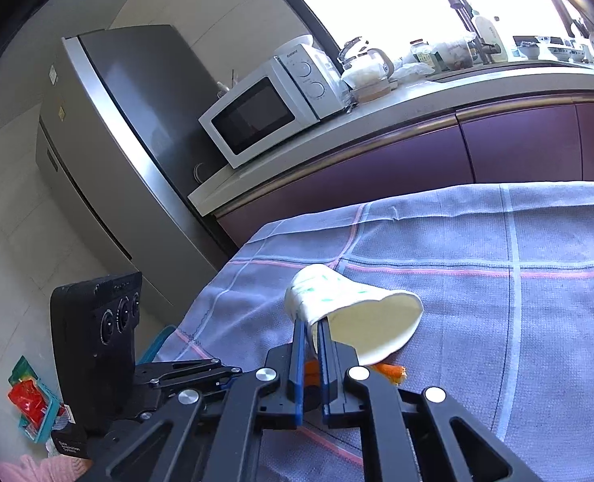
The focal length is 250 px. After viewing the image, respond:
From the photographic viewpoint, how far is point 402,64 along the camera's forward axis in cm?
73.4

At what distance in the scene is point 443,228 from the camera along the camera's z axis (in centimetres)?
20.0

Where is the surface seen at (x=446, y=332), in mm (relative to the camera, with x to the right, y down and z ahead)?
(97, 57, 132)

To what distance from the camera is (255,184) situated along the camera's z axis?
0.629 meters

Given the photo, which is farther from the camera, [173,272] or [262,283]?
[173,272]

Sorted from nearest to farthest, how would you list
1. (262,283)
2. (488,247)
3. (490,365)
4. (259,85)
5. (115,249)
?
1. (490,365)
2. (488,247)
3. (262,283)
4. (259,85)
5. (115,249)

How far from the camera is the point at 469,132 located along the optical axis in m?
0.374

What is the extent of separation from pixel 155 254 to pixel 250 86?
0.684 metres

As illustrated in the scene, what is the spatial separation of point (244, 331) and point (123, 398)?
0.522 feet

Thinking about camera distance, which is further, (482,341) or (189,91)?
(189,91)

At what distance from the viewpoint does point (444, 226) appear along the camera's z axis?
0.200 metres

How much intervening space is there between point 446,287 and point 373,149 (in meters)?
0.396

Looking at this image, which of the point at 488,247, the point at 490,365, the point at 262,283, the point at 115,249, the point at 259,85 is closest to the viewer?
the point at 490,365

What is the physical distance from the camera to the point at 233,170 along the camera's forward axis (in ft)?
2.954

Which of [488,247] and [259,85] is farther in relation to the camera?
[259,85]

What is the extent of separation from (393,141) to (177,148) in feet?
2.247

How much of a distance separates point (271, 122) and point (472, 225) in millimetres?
679

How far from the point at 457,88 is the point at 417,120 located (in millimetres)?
115

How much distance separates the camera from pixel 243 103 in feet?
2.279

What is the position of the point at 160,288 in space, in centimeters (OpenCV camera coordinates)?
(-64.3, 21.0, 102.7)

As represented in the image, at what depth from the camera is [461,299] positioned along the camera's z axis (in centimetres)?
14.2

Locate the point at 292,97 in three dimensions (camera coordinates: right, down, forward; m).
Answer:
(-0.017, -0.409, 0.621)

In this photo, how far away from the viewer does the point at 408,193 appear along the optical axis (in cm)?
50.7
